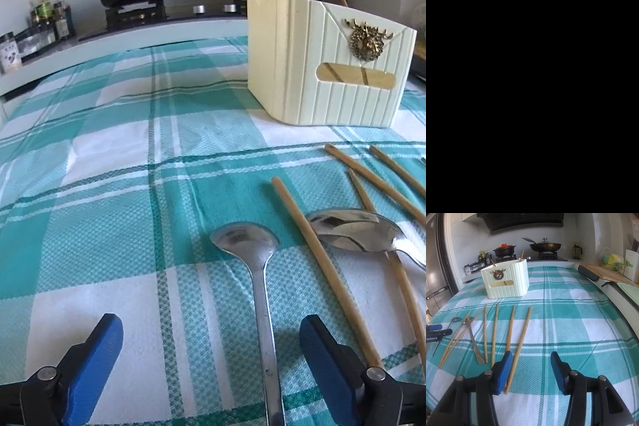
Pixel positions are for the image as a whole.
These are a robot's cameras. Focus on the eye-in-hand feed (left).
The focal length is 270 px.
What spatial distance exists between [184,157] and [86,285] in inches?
4.78

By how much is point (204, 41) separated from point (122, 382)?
2.124 ft

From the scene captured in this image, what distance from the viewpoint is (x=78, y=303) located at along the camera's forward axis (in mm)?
127

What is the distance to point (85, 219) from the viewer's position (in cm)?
16.9

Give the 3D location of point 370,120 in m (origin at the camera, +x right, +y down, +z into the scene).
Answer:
(0.167, -0.103, 0.246)

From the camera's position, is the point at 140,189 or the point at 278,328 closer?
the point at 278,328

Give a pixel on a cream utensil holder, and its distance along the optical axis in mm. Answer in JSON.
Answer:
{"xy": [327, 64], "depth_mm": 201}

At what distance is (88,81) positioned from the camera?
1.337ft

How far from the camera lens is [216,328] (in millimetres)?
116

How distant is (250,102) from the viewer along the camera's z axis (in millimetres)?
284

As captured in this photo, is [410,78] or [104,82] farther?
[410,78]

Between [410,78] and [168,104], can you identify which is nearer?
[168,104]

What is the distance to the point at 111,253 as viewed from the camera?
0.149m

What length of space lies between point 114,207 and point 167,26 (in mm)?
553

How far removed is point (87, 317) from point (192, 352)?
0.190 ft

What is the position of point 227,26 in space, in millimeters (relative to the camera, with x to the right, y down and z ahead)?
(36, -449, 544)

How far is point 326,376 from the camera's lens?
0.249 feet

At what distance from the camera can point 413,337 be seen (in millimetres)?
102
